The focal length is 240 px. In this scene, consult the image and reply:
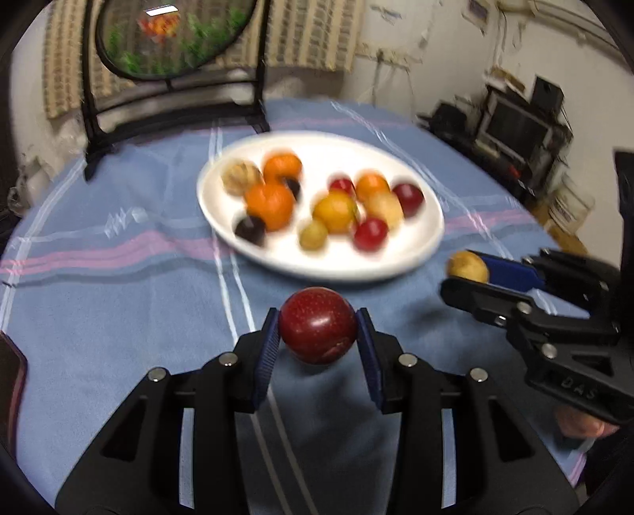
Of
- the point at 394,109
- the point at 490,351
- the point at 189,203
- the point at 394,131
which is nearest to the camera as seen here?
the point at 490,351

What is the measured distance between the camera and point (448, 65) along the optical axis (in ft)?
3.15

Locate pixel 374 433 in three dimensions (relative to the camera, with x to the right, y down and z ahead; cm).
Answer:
(3.4, 10.9, 11.3)

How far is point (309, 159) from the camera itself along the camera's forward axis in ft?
1.03

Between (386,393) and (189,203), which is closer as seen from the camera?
(386,393)

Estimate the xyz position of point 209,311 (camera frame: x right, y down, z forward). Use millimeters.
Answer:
(-75, 42, 155)

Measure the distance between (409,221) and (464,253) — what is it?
136mm

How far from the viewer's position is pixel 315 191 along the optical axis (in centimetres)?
27.0

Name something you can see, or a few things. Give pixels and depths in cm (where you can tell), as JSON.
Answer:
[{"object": "dark red plum", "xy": [317, 324], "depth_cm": 10.0}, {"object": "blue striped tablecloth", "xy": [118, 277], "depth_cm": 15.9}, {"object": "monitor", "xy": [511, 123]}, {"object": "white plate", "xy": [412, 253], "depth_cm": 18.0}]

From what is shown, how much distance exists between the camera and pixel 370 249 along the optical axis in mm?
201

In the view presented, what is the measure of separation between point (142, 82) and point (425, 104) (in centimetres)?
141.7

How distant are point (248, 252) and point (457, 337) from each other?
0.568ft

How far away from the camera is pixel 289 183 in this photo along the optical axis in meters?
0.23

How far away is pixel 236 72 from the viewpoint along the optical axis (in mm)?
790

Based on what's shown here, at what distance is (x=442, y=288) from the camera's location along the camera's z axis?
116 mm

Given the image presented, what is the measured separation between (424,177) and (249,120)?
364 millimetres

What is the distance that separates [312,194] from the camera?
265 millimetres

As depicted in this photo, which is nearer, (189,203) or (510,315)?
(510,315)
